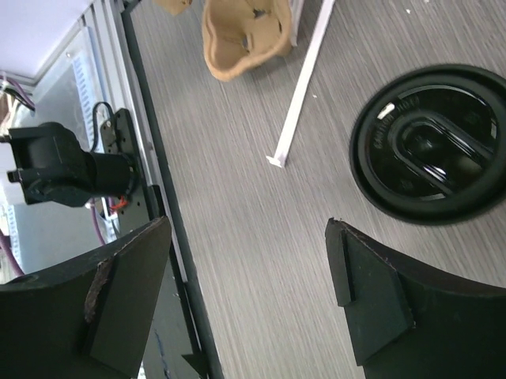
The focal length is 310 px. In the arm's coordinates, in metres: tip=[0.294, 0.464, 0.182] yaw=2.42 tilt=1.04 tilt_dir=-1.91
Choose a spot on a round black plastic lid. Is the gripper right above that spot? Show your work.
Round black plastic lid: pixel (428, 148)
Spot straight below the gripper: (344, 217)
Error right in the image: about 0.075 m
Error up in the image: about 0.041 m
Image right, in the arm's axes = (cos(yaw), sin(yaw)) = (cos(2.42), sin(2.42)) = (-0.751, 0.661)
Image up, in the arm's axes = (-sin(yaw), cos(yaw)) = (-0.661, -0.751)
Move = error right * image right + error up * image up = 0.075 * (-0.751, 0.661) + 0.041 * (-0.661, -0.751) = (-0.083, 0.019) m
Goal = tip + move = (0.294, 0.464) + (-0.083, 0.019) = (0.211, 0.483) m
Length of the move = sqrt((-0.083)^2 + 0.019^2) = 0.085 m
Lined up (within 0.02 m)? 0.085 >= 0.02, so no
